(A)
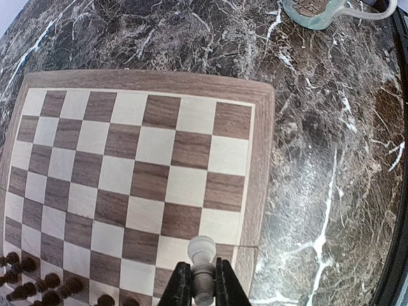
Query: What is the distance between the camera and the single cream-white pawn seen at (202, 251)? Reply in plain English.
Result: Roughly 10 centimeters from the viewpoint.
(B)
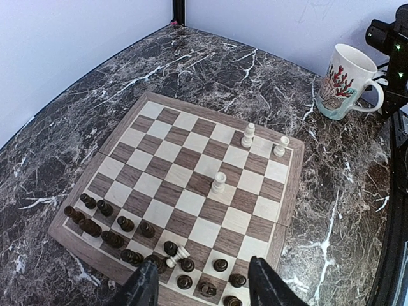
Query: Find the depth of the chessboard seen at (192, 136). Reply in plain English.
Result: Estimated at 32 centimeters.
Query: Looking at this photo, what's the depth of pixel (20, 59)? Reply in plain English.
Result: Maybe 32 centimeters.
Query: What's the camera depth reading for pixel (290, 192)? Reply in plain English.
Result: 28 centimeters.
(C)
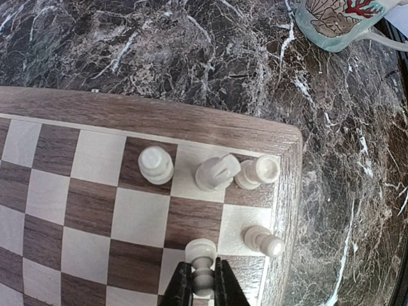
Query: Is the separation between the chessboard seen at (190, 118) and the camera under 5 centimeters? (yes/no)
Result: no
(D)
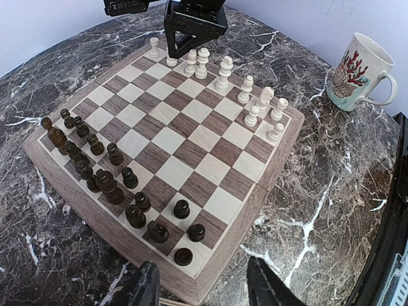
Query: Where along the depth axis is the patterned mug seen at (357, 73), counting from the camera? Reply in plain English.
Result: Maybe 29 centimeters.
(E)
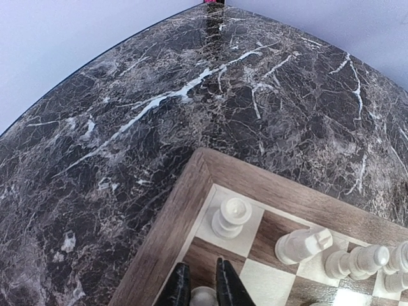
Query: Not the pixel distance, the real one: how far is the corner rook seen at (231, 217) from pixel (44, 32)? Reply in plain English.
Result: Around 29 centimeters, point to point.
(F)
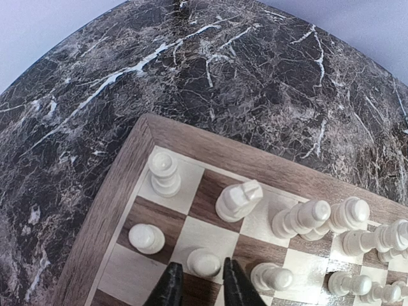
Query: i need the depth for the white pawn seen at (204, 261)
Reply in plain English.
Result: Looks like 10 centimeters.
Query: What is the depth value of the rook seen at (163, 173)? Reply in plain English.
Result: 9 centimeters from the camera.
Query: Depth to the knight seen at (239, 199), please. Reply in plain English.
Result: Close to 9 centimeters.
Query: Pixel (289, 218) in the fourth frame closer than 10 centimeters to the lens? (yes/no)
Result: no
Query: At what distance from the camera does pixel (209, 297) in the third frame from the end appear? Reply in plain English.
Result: It's about 19 centimeters away.
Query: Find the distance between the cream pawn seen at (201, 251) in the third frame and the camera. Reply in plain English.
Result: 10 centimeters.
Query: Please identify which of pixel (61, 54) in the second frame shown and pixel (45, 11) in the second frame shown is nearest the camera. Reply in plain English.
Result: Pixel (45, 11) in the second frame shown, I think.
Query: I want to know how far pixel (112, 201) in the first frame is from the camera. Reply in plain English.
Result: Looks like 17 centimeters.
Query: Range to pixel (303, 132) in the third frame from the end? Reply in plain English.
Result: It's 32 centimeters away.
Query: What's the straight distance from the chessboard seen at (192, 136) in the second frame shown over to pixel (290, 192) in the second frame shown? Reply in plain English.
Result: It comes to 16 centimeters.
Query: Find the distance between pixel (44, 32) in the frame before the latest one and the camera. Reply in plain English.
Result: It's roughly 20 centimeters from the lens.
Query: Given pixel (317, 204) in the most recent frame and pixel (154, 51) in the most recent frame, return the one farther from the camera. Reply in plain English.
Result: Pixel (154, 51) in the most recent frame.
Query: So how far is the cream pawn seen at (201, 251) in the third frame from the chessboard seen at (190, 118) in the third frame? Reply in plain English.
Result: Looks like 8 centimeters.
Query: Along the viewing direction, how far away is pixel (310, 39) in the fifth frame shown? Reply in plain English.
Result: Roughly 31 centimeters from the viewpoint.
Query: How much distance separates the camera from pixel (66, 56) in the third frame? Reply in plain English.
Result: The depth is 16 centimeters.
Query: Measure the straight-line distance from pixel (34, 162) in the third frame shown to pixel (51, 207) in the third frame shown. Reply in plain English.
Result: The distance is about 3 centimeters.
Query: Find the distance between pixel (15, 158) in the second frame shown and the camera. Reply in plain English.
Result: It's 33 centimeters away.
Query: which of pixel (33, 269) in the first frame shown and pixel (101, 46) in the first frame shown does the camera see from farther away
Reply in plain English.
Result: pixel (101, 46) in the first frame shown
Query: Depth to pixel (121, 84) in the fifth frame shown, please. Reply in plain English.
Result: About 22 centimeters.
